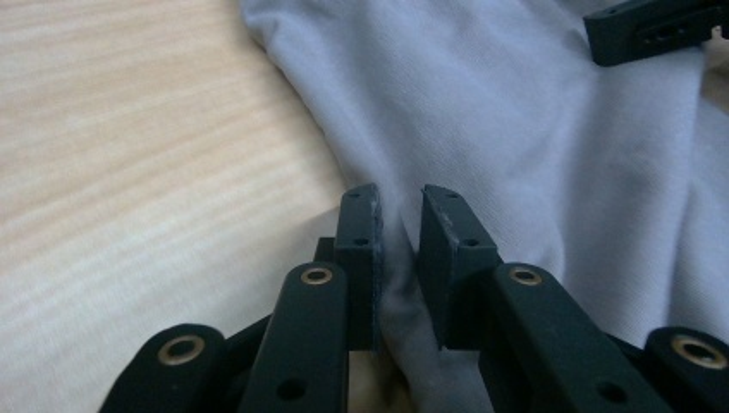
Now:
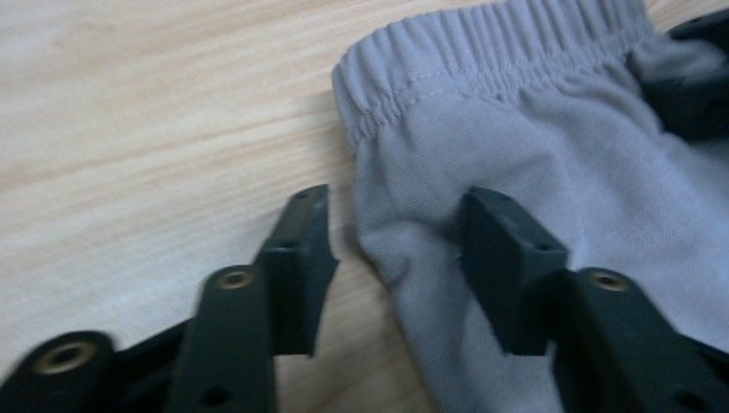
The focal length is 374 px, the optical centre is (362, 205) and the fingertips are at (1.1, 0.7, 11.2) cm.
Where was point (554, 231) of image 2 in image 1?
[385, 8]
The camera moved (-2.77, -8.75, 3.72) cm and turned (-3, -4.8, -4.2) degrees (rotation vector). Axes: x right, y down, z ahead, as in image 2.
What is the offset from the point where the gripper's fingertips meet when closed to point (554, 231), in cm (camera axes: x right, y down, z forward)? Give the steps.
In image 1: (385, 8)
Lens distortion: small
With the camera's turn undone = (385, 8) rotated by (3, 4.8, 4.2) degrees = (434, -16)
Disparity in y = -16 - 231 = -247 px
Pixels from centre = -16 - 205 = -221 px
Depth = (focal length · move down - pixels from centre · move ahead) / disparity = (374 · (-8.75) - (-221) · 3.72) / (-247) = (-3272.5 - (-822.12)) / (-247) = -2450.38 / (-247) = 9.9 cm
Right of the camera = (x - centre x) · depth / focal length = (554 - 362) · 9.9 / 374 = 5.1 cm
Down from the camera = (y - centre y) · depth / focal length = (231 - 205) · 9.9 / 374 = 0.7 cm
Offset = (right, down, depth) - fingertips = (5.1, 0.7, 9.9) - (1.1, 0.7, 11.2) = (4.0, 0.0, -1.3) cm
Would the fingertips close on that exact spot? maybe
